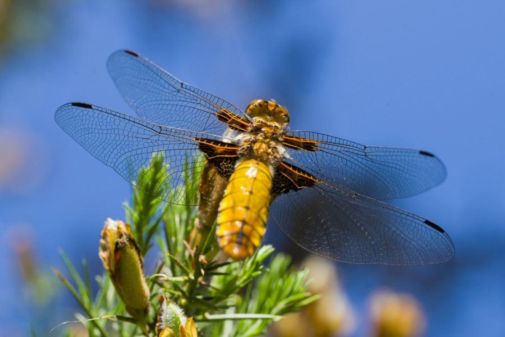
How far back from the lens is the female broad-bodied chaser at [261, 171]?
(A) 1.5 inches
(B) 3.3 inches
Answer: B
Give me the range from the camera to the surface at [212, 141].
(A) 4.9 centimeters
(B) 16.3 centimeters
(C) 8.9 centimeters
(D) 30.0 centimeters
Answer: C
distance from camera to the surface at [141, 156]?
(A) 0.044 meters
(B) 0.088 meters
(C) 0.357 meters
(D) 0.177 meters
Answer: B
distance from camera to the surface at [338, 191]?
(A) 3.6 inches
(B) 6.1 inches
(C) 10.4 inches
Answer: A
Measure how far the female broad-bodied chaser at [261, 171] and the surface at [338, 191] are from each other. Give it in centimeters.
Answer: 1.6 centimeters
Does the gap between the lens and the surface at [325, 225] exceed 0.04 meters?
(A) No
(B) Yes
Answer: B
